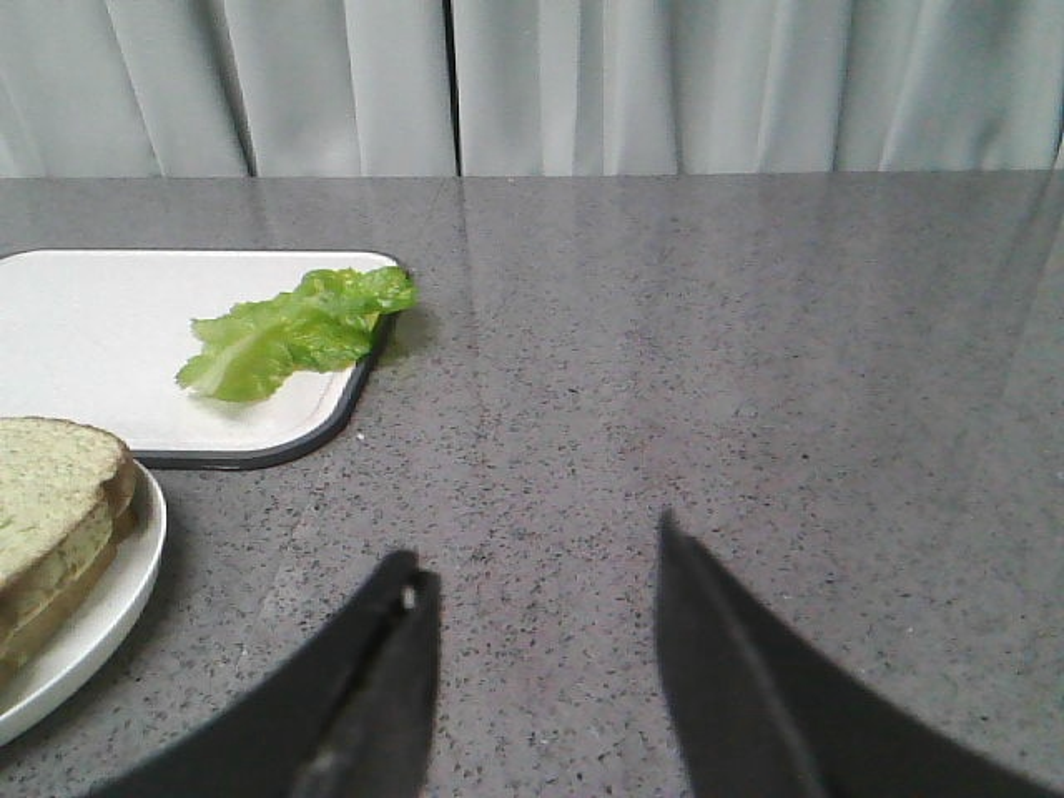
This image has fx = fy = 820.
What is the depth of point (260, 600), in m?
0.33
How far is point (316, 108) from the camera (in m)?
0.75
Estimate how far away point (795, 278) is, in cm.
56.8
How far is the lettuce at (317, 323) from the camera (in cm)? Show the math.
Physical size ~ 14.5 cm
Edges: (177, 381), (412, 285)
Size in the image = sqrt((412 - 177)**2 + (381 - 285)**2) = 254 px
Depth = focal length * physical size / size in the image = 820 * 14.5 / 254 = 46.8 cm
